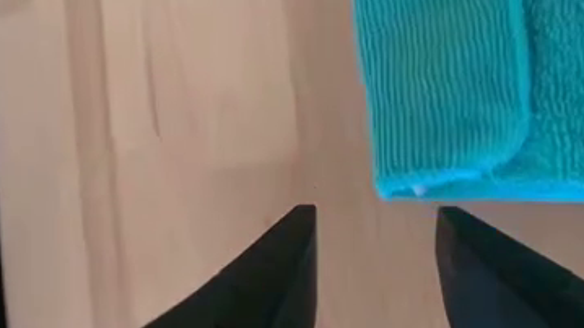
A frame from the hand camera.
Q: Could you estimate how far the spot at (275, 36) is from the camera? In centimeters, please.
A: 19.3 centimeters.
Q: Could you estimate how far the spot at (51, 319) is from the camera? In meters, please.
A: 0.270 meters.
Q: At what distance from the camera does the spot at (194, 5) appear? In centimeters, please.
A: 21.2 centimeters.
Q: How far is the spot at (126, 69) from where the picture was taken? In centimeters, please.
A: 23.5 centimeters.
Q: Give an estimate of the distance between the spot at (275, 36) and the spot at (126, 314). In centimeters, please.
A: 14.0 centimeters.
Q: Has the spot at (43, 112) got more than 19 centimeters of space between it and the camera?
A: Yes.
